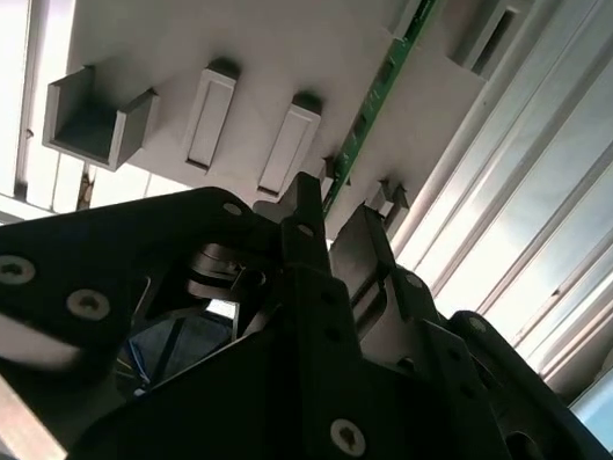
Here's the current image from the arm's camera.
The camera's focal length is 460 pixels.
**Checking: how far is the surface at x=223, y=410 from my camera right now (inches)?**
2.7 inches

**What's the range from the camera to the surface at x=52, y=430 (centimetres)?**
6.2 centimetres

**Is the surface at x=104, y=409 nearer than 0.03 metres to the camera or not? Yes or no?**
no

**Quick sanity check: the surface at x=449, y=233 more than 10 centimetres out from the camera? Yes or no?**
yes

